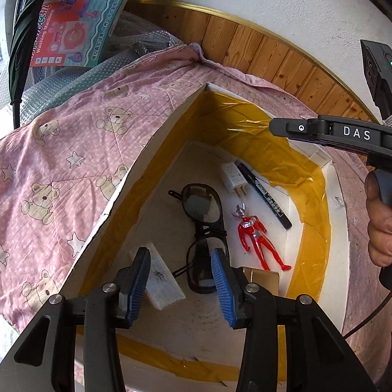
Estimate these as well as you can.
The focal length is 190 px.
1. What's the distance from my viewpoint to the white plug charger located at (233, 178)?
roughly 11.0 in
2. Say which is nearer to the lens: the point at (57, 258) or the black marker located at (268, 196).
the point at (57, 258)
3. Find the depth of the point at (303, 207).
roughly 10.6 in
4. Guess how far the point at (327, 215) is from the lens.
roughly 7.9 in
5. Is the point at (101, 102) further away from the camera than the point at (260, 244)? Reply YES or NO.
YES
6. Who's closer to the camera, the point at (169, 57) or the point at (269, 154)?
the point at (269, 154)
